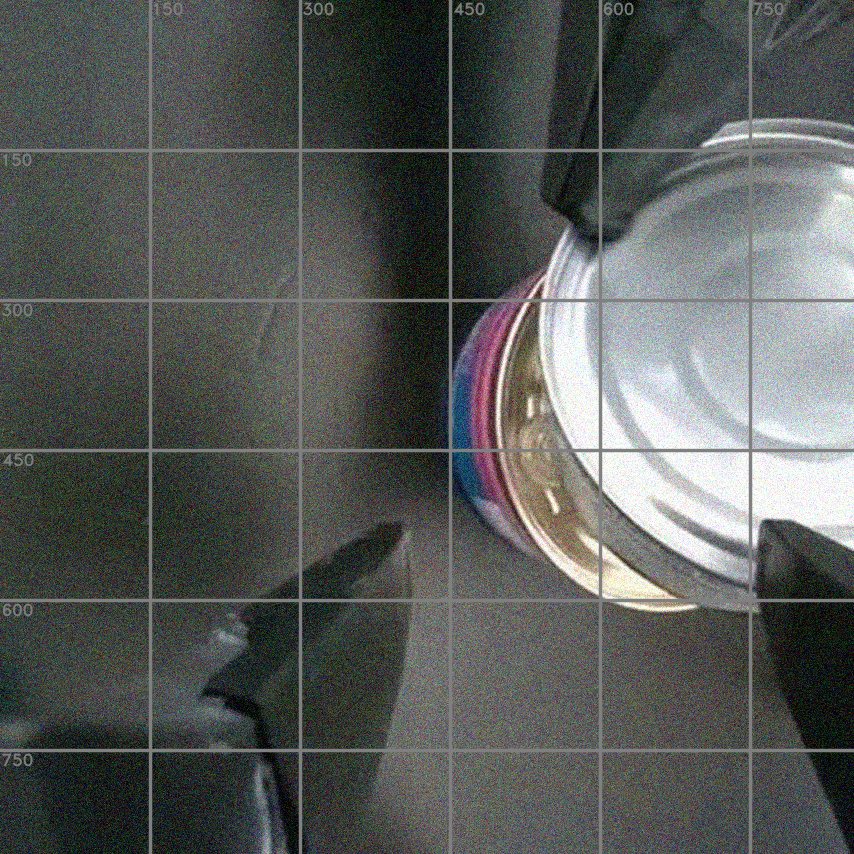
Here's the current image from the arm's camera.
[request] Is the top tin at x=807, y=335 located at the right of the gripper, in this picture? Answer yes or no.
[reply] yes
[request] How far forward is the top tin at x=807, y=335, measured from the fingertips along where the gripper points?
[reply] Depth-wise, along the approach, the top tin at x=807, y=335 lies in front of the fingers by 1.2 inches.
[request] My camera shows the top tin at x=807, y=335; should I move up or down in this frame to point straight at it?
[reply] In my own camera frame, to point at the top tin at x=807, y=335 I have to go up.
